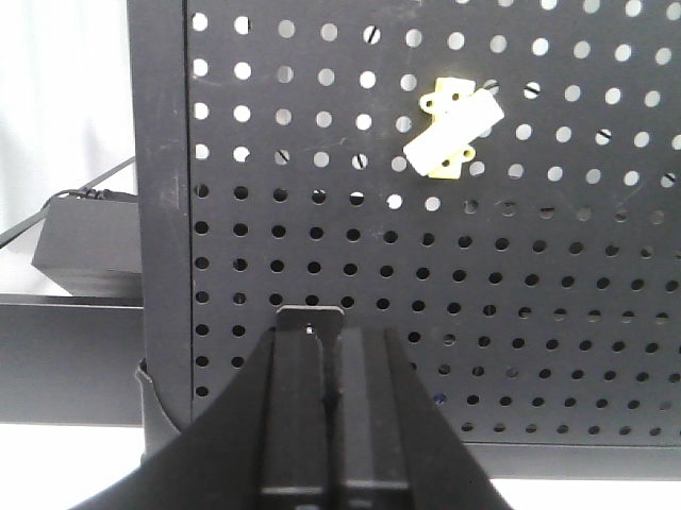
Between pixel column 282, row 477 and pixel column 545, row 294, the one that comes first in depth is pixel column 282, row 477.
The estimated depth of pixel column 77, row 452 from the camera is 0.267 m.
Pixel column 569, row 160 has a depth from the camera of 0.212 m.
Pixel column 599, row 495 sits 0.260 m from the camera.
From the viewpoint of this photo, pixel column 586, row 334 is 0.238 m away.
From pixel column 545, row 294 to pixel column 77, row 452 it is 0.240 m.
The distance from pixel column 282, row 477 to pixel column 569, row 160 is 0.186 m.
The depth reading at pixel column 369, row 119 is 0.207 m.
